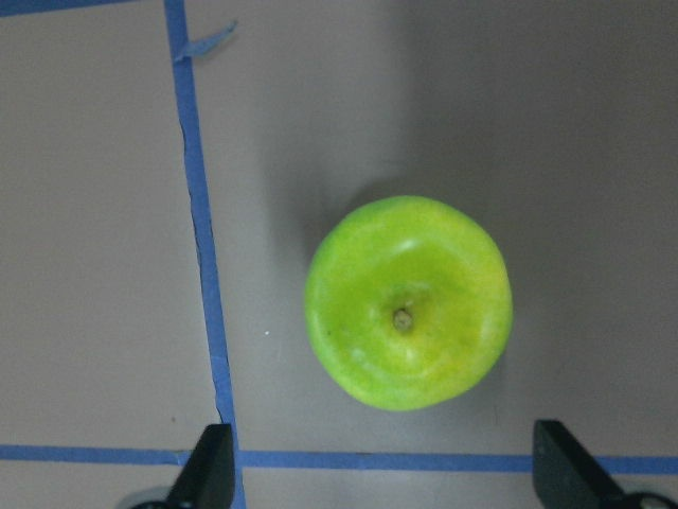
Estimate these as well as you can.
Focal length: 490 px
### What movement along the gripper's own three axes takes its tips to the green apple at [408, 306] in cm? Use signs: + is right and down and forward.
(1.0, -4.0, 0.9)

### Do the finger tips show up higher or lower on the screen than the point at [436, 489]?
higher

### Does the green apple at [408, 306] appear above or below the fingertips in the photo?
above

